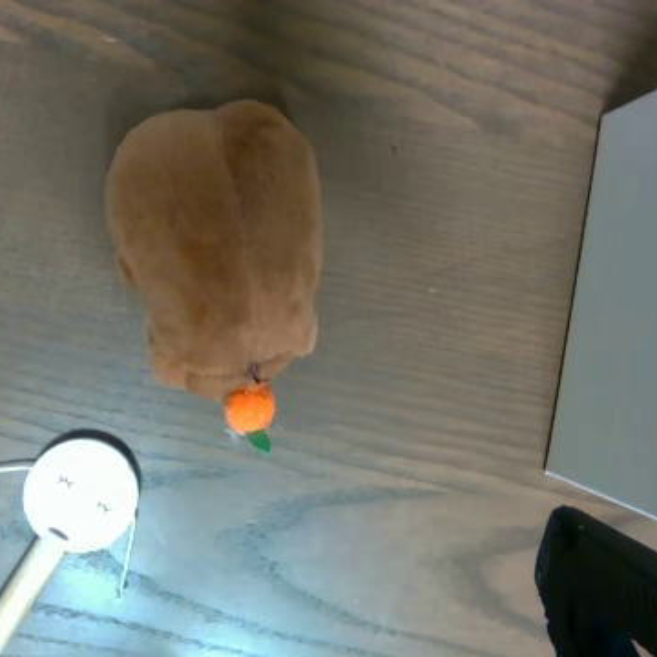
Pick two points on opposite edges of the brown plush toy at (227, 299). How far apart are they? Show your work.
Actual size: about 12.3 cm
Edges: (200, 112), (247, 432)
Size in the image = sqrt((247 - 200)^2 + (432 - 112)^2) = 323 px
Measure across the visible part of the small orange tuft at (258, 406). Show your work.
Actual size: about 2.0 cm
Edges: (227, 414), (275, 402)
Size in the image = sqrt((275 - 227)^2 + (414 - 402)^2) = 49 px
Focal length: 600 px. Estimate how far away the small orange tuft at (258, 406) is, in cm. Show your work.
Distance from the camera = focal length * actual size / size in the image = 600 * 2.0 / 49 = 24.5 cm
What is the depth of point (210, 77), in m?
0.281
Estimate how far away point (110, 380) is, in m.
0.277
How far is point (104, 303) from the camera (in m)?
0.276
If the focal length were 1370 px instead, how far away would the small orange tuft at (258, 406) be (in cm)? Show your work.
Distance from the camera = focal length * actual size / size in the image = 1370 * 2.0 / 49 = 55.9 cm
